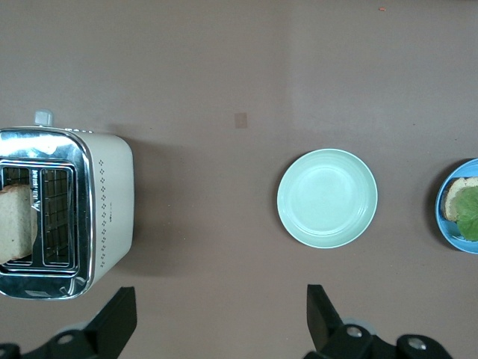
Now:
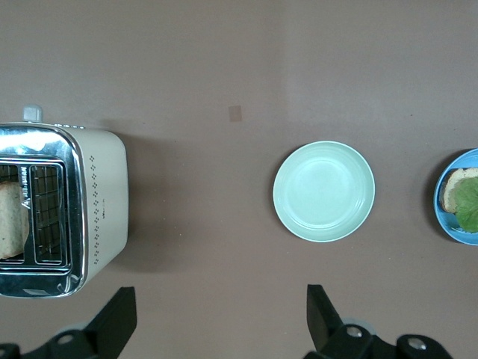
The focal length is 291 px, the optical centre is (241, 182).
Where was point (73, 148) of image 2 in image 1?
[84, 152]
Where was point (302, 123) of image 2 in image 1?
[307, 131]
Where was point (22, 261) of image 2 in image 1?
[30, 263]
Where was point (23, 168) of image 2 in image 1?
[34, 171]
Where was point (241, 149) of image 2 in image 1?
[246, 156]
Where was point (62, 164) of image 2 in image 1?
[72, 167]
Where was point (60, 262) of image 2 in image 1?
[68, 264]
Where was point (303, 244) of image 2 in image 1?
[306, 250]
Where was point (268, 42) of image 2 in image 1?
[274, 51]
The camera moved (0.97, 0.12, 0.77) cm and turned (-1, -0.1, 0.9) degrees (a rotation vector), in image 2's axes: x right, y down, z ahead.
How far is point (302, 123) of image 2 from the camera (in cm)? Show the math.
In image 1: (307, 131)
Lens distortion: small
Corrected for the turn = (307, 131) rotated by (1, 0.1, -0.9) degrees = (307, 125)
Disparity in x = 307 - 302 = 5 px, too small to triangulate
Estimated depth: about 56.6 cm
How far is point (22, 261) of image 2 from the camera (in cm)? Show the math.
In image 1: (30, 263)
Lens distortion: small
Corrected for the turn = (30, 263) rotated by (1, 0.1, -0.9) degrees = (33, 261)
Disparity in x = 33 - 22 = 11 px
Pixels from centre = 33 - 241 = -208 px
Depth = (focal length * move right - pixels from centre * move ahead) / disparity = (291 * 0.97 - (-208) * 0.77) / 11 = (282.27 - (-160.16)) / 11 = 442.43 / 11 = 40.2 cm
